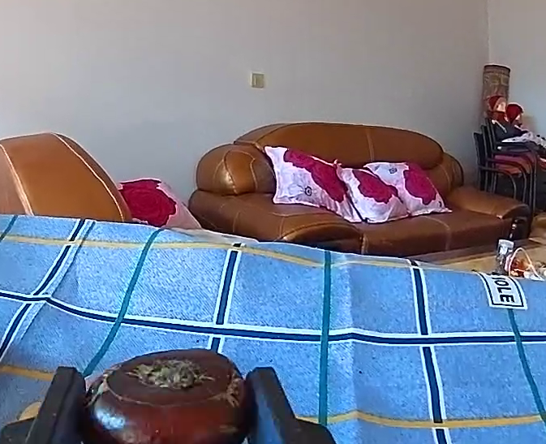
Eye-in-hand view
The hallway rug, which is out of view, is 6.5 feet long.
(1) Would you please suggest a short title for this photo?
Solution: Living room seen from a gripper
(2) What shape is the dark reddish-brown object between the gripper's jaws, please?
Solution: It is rounded and slightly flattened.
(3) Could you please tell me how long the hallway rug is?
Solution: The hallway rug is 6.5 feet long.
(4) How far is point 46,115 from where the picture was taken, in m?
Solution: 2.33
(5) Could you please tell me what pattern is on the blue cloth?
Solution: It has a plaid pattern of crossing dark blue, white, green and yellow lines.
(6) In the actual world, the dark brown round fruit seen at 166,415 is how far from point 419,161, in m?
Solution: 3.43
